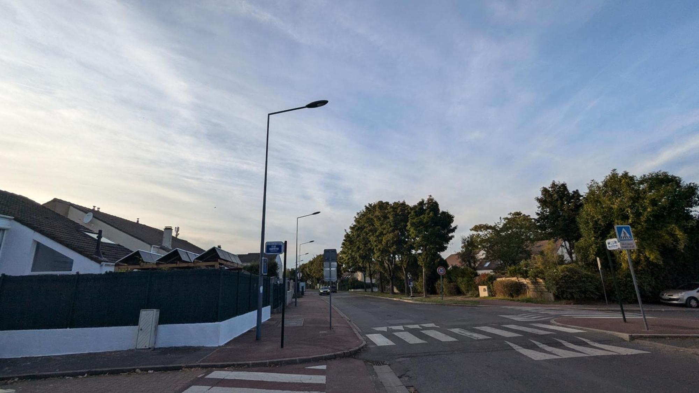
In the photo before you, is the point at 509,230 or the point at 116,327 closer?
the point at 116,327

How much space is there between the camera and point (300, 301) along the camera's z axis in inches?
1433

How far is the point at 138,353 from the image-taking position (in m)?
9.20

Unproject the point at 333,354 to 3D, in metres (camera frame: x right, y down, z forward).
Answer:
(-0.42, 4.12, 8.77)

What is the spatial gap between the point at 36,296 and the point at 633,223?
29.8m

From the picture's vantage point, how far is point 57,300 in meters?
10.1

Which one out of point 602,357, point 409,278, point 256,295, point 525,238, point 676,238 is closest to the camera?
point 602,357

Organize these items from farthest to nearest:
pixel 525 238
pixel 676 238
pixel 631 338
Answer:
1. pixel 525 238
2. pixel 676 238
3. pixel 631 338

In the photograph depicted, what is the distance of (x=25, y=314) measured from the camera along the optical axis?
32.3 ft

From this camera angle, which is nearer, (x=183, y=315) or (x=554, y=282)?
(x=183, y=315)

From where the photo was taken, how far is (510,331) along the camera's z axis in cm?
1153

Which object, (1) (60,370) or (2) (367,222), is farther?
(2) (367,222)

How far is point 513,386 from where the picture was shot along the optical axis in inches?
230

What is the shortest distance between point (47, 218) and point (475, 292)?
3559 centimetres

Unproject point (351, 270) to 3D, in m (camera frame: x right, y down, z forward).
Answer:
(0.35, 13.62, 61.84)

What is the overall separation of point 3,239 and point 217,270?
1078 cm

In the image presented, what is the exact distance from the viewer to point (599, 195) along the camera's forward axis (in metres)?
23.8

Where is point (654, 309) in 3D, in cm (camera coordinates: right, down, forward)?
(1697, 630, 1872)

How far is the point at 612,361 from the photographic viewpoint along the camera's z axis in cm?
720

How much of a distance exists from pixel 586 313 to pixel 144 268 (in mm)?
20596

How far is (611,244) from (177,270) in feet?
47.5

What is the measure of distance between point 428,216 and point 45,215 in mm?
31143

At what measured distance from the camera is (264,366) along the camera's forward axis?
7973 millimetres
